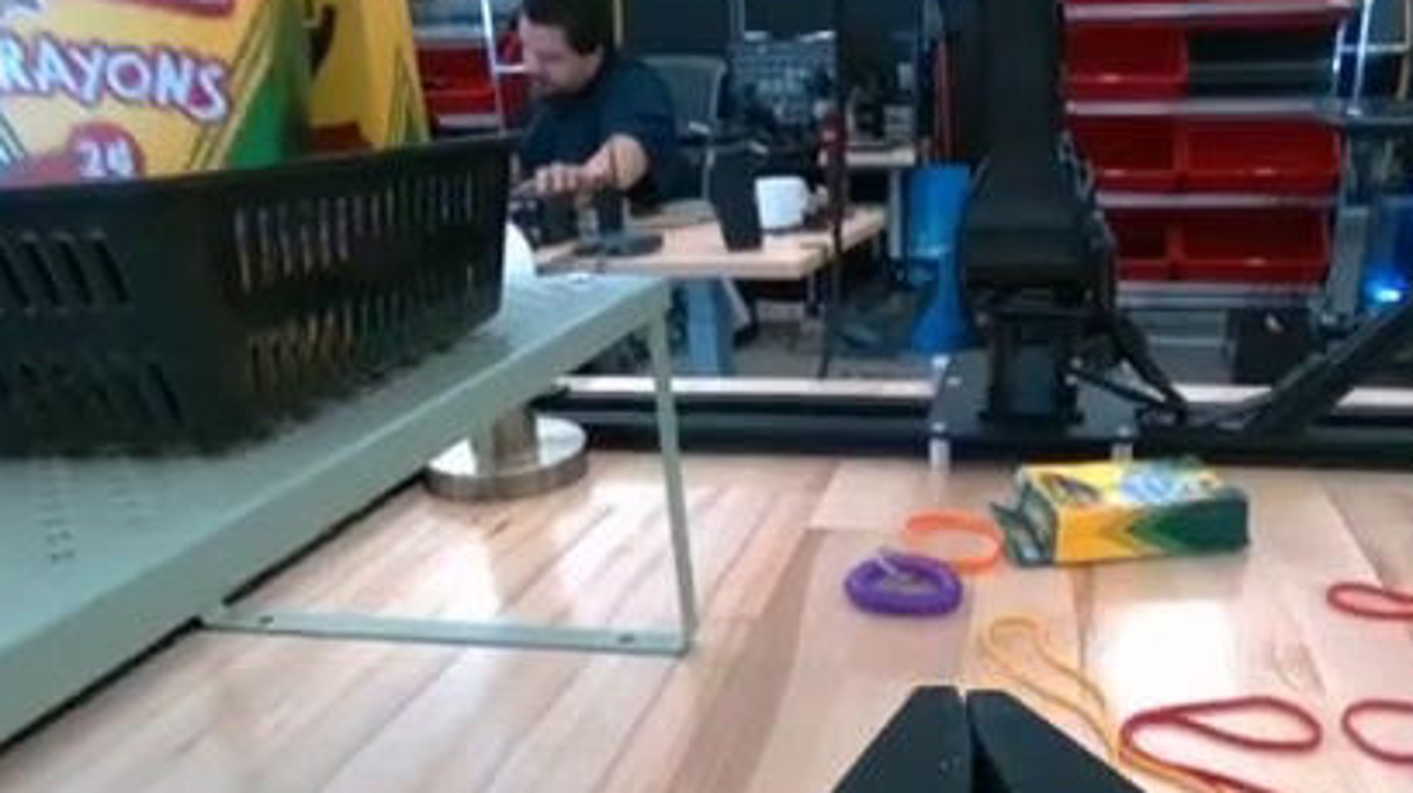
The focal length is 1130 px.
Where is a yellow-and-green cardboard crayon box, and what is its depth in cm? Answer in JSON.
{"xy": [365, 91], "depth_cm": 28.4}
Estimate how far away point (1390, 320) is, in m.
0.616
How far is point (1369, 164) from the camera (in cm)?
355.8
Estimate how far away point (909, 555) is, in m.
0.529
